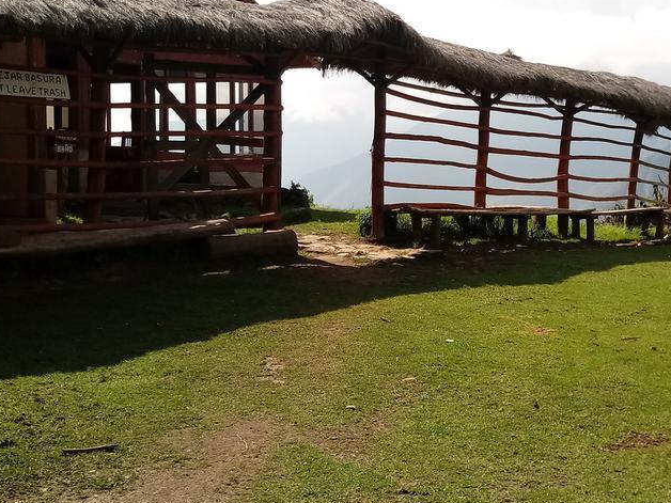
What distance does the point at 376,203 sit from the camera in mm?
13689

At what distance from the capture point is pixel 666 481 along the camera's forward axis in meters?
4.81

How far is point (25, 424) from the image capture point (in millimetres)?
5669

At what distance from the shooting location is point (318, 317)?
28.4 ft

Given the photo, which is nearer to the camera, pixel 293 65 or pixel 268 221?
pixel 268 221

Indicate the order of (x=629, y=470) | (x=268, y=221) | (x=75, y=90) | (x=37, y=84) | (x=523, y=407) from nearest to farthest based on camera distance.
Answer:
(x=629, y=470) < (x=523, y=407) < (x=37, y=84) < (x=268, y=221) < (x=75, y=90)

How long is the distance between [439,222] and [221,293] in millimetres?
4767

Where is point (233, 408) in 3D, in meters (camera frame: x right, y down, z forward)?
(-0.70, 1.09, 6.11)

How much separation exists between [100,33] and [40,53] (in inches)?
105

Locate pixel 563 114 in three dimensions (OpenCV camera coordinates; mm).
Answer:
(4432, -2663, 16432)

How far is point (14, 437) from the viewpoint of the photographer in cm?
546

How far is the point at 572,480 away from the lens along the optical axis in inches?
191

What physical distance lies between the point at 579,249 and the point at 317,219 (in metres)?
5.42

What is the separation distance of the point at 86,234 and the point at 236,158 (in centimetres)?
275

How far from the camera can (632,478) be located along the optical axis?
4845mm

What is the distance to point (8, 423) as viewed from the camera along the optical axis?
5674 mm

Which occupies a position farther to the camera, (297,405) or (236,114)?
(236,114)

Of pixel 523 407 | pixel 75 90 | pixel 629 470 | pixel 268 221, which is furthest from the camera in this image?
pixel 75 90

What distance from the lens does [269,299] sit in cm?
930

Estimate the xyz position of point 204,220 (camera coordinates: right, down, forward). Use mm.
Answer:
(-1612, -385, 11100)

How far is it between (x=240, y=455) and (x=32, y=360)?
2.41m

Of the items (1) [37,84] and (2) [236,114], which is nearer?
(1) [37,84]

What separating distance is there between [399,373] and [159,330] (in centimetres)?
234
